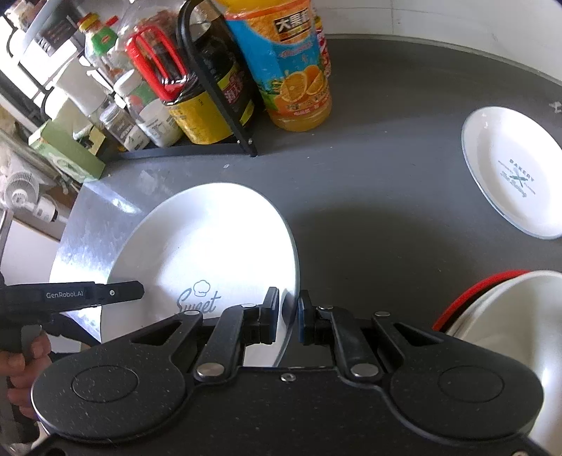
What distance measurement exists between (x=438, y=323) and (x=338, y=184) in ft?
0.594

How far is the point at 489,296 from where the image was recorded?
11.7 cm

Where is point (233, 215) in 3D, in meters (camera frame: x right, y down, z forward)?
(-0.042, -0.013, 0.198)

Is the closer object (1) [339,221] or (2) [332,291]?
(2) [332,291]

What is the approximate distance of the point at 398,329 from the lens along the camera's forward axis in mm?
79

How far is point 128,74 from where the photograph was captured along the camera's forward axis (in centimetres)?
25.3

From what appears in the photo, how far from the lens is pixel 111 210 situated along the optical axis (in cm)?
36.6

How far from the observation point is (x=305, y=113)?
0.920 feet

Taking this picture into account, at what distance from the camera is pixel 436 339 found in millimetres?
66

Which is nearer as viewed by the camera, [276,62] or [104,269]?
[276,62]

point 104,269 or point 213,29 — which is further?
point 104,269

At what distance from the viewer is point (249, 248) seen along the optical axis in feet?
0.624

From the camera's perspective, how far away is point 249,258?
0.617 ft

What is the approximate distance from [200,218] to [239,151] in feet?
0.454

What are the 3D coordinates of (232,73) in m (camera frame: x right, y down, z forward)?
(-0.064, -0.181, 0.255)

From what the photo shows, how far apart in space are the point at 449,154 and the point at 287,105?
0.196 m

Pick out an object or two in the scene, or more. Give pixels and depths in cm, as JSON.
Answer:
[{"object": "white plate", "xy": [210, 245], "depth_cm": 20.7}, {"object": "bottle rack", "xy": [218, 92], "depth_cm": 22.3}]

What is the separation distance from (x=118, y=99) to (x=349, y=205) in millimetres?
384
